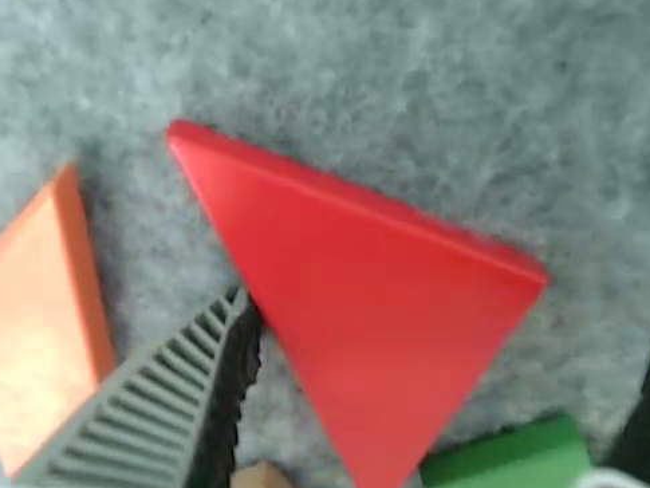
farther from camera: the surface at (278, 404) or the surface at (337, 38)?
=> surface at (278, 404)
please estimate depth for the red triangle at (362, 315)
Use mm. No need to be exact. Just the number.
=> 108
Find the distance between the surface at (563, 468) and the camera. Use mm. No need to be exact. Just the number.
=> 130
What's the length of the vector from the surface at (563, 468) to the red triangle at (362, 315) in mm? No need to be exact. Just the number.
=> 60
